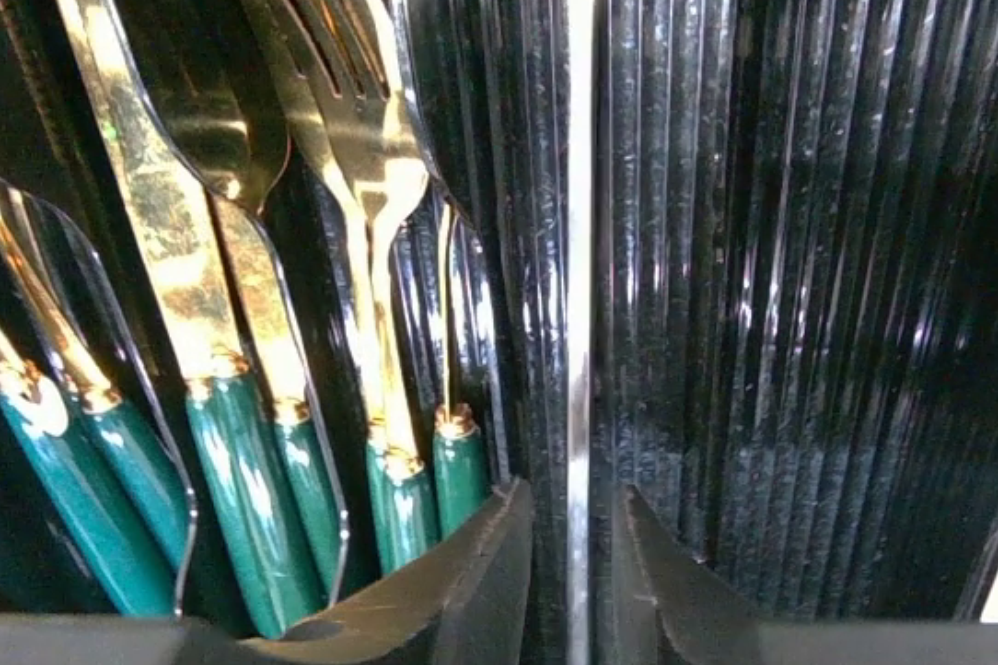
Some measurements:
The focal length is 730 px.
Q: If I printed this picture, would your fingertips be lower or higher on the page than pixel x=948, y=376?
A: lower
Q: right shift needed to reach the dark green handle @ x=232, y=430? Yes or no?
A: no
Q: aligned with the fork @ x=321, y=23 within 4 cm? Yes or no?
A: no
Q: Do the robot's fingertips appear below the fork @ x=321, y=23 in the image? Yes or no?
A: yes
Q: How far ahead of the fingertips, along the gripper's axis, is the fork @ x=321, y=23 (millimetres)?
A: 41 mm
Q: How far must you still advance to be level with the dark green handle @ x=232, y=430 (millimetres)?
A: 21 mm
